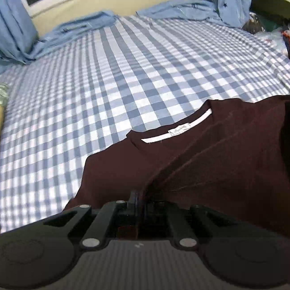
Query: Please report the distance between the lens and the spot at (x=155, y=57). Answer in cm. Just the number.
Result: 51.0
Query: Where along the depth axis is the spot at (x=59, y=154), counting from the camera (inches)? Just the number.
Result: 13.8
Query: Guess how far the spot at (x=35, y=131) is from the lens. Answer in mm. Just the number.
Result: 394
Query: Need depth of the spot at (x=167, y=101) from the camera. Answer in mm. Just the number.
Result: 398
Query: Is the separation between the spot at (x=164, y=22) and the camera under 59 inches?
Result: Yes
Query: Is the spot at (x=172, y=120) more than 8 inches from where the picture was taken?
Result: Yes
